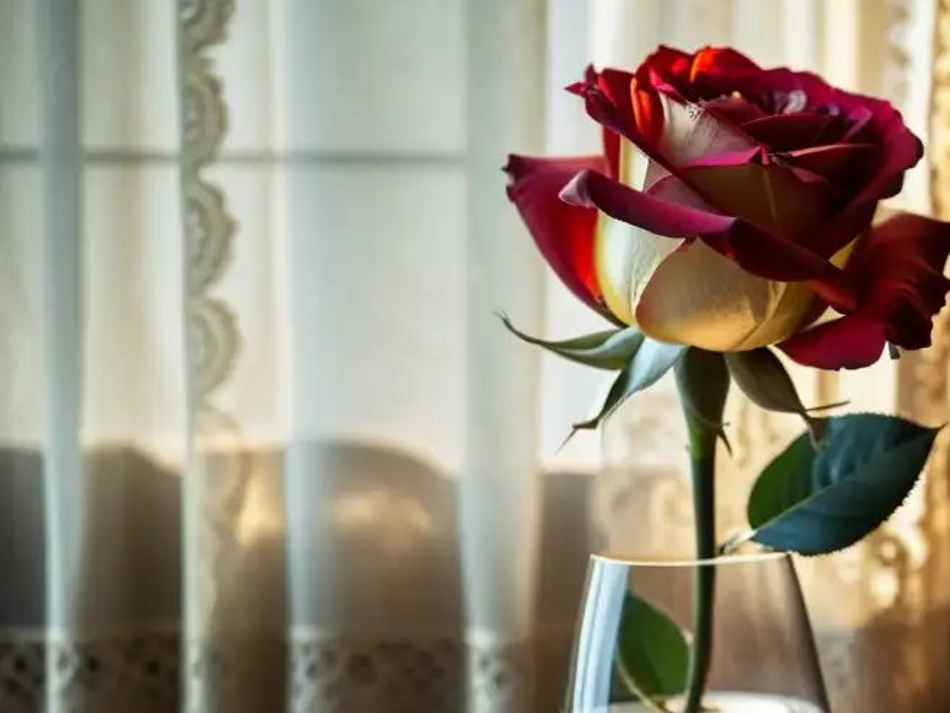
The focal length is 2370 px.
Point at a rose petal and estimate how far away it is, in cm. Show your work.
Pixel: (690, 225)
Opposite edges: (562, 196), (845, 276)
Size in the image = sqrt((845 - 562)**2 + (276 - 196)**2) = 294 px
Actual size ~ 8.0 cm
Depth = focal length * actual size / size in the image = 2370 * 8.0 / 294 = 64.5 cm
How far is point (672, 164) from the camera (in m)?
0.662
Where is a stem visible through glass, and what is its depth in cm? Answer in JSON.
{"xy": [700, 641], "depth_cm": 69.1}
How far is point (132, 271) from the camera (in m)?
0.894
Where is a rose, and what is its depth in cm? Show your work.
Pixel: (742, 213)
Opposite edges: (514, 155), (942, 267)
Size in the image = sqrt((942 - 514)**2 + (267 - 155)**2) = 442 px
Actual size ~ 12.5 cm
Depth = focal length * actual size / size in the image = 2370 * 12.5 / 442 = 67.0 cm
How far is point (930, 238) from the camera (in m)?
0.690
